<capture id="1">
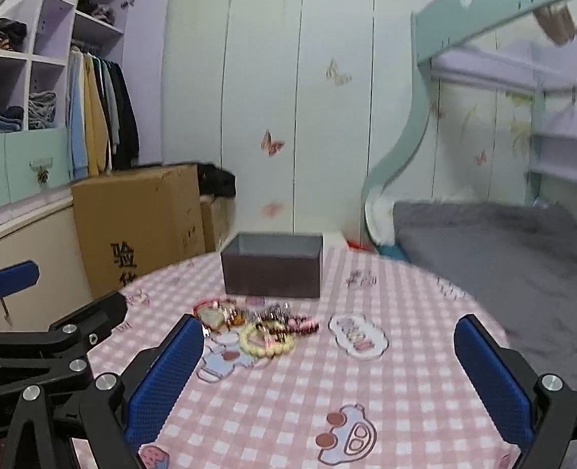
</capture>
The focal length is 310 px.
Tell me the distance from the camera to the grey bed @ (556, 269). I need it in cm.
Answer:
80.6cm
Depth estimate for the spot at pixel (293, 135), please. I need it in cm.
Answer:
157.1cm
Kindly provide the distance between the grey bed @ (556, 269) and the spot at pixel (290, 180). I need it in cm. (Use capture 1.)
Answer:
133.1cm
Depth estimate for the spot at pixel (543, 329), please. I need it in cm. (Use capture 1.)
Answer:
55.8cm
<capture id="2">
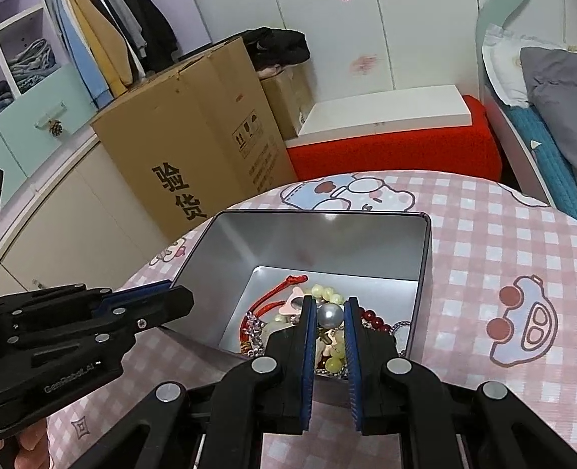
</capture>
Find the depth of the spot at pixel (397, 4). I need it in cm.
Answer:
88.8cm
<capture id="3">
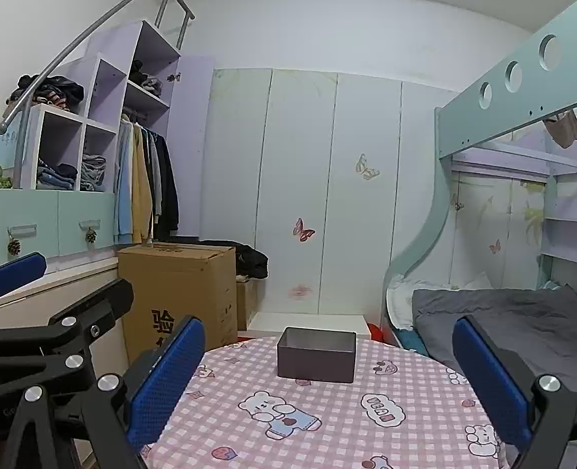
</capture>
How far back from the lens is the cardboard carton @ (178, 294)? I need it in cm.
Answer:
111.4cm
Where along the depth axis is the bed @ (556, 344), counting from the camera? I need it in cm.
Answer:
84.3cm
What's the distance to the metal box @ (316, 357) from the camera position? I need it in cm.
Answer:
52.3cm
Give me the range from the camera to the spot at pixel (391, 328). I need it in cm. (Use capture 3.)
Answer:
152.0cm
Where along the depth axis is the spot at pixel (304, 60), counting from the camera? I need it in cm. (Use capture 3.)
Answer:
171.2cm
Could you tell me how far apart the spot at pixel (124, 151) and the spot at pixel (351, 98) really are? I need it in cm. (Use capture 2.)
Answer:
91.5cm
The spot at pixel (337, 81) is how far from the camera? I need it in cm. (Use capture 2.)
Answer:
120.9cm
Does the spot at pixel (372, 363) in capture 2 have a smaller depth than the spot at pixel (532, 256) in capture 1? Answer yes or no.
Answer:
Yes
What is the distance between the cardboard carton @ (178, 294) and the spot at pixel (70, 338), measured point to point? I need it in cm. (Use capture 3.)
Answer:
109.0cm
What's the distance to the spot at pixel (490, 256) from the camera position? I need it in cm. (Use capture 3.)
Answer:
165.2cm
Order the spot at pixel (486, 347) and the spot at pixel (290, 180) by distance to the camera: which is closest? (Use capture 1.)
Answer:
The spot at pixel (486, 347)
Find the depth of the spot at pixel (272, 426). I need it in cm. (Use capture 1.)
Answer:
22.9cm
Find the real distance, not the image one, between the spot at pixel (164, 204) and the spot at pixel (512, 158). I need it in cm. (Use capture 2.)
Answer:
113.1cm
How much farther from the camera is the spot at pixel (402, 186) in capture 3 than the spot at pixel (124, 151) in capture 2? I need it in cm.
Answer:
85.8cm
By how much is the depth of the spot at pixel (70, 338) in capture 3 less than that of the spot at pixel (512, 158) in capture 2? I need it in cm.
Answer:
67.0cm
